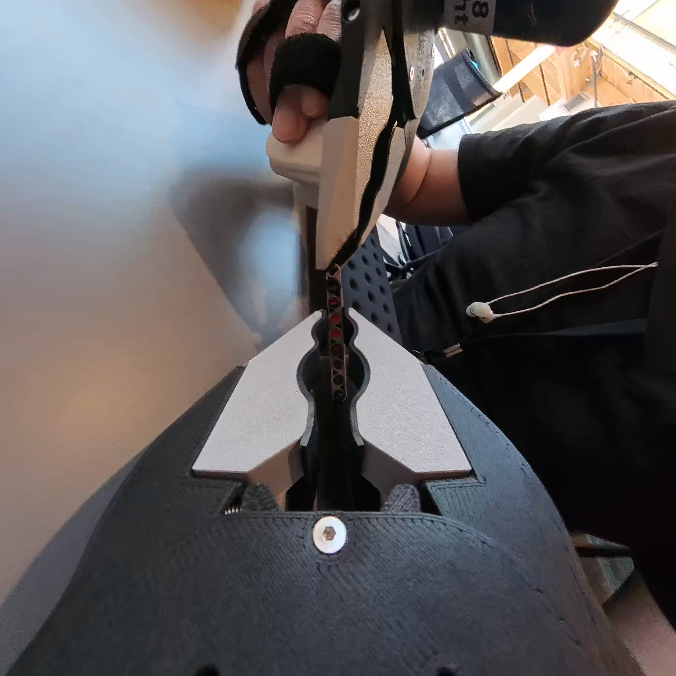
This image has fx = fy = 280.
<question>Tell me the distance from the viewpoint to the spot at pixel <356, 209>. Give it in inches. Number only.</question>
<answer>5.4</answer>
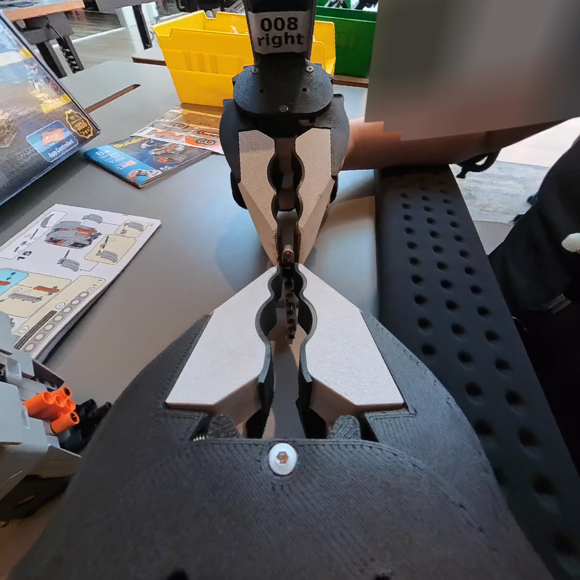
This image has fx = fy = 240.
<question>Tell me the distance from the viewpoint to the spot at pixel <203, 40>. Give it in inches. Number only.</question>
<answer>15.4</answer>
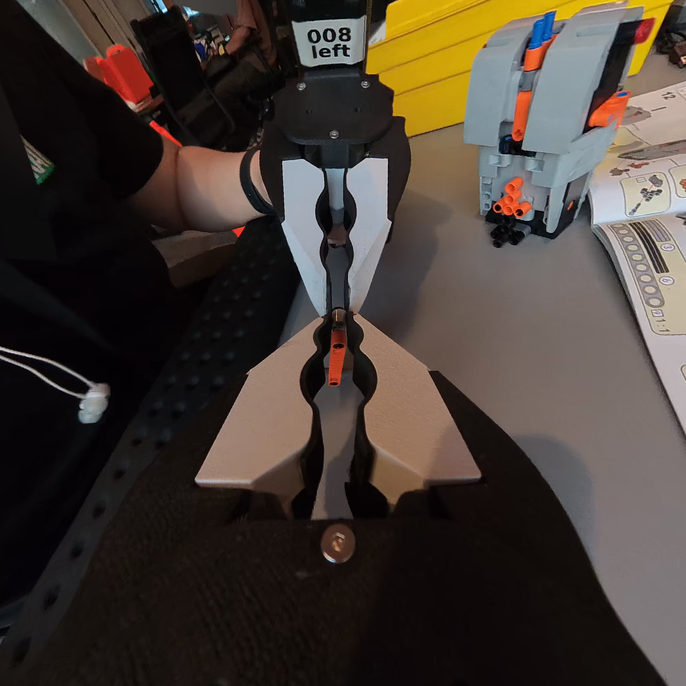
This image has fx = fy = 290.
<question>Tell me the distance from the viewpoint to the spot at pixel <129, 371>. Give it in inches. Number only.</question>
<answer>9.8</answer>
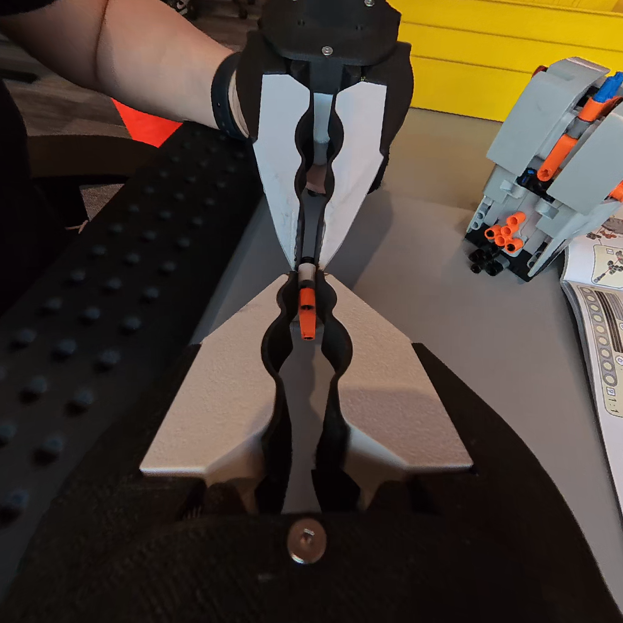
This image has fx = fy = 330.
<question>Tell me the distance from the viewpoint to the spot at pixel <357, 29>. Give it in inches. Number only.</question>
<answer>6.9</answer>
